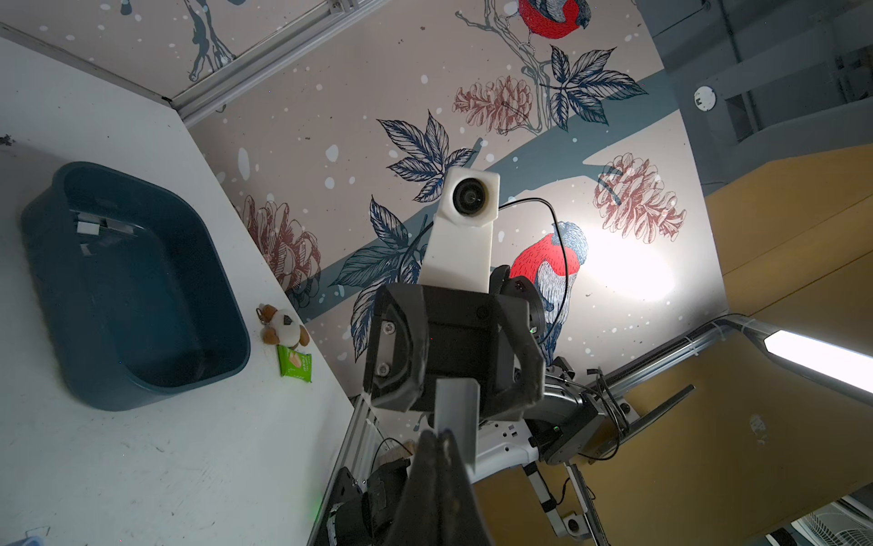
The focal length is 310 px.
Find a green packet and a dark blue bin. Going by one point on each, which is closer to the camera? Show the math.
Green packet: at (295, 362), depth ≈ 56.7 cm
Dark blue bin: at (147, 326), depth ≈ 35.9 cm
Compare the depths: 35.9 < 56.7
Answer: dark blue bin
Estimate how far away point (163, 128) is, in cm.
55.4
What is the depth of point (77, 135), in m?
0.392
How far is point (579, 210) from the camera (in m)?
0.698
